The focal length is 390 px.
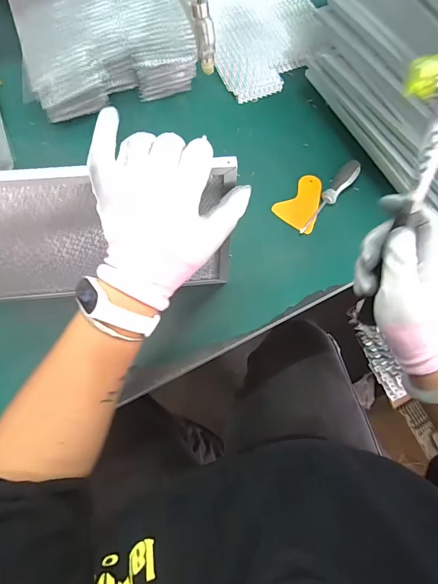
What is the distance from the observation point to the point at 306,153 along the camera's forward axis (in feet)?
2.08

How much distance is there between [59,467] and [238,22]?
0.79 m

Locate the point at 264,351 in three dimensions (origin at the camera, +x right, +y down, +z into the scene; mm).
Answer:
(92, 118, 785)

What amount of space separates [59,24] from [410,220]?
0.60 meters

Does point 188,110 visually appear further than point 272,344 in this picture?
No

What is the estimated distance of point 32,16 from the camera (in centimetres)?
59.5

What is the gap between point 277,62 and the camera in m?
0.70

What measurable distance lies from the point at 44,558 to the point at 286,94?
71.2cm

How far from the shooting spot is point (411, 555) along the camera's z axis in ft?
0.76

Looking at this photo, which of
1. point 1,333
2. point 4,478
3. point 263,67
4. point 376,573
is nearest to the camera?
point 376,573

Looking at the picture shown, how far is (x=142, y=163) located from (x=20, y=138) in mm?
440

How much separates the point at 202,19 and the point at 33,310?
53.6cm

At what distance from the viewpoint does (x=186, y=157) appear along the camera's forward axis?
30.8 cm

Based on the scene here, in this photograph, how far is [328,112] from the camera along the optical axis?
0.65 metres

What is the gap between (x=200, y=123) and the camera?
2.199 feet

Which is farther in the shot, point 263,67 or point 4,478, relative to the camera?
point 263,67

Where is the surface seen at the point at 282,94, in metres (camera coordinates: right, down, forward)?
(0.114, -0.355, 0.675)

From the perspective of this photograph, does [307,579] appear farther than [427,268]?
No

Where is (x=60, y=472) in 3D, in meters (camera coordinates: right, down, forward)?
(-0.131, 0.149, 0.329)

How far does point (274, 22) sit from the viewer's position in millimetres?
723

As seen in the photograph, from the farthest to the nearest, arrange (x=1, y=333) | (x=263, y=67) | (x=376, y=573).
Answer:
(x=263, y=67), (x=1, y=333), (x=376, y=573)

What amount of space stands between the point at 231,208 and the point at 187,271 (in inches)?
2.66

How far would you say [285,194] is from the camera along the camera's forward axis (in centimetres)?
61.1
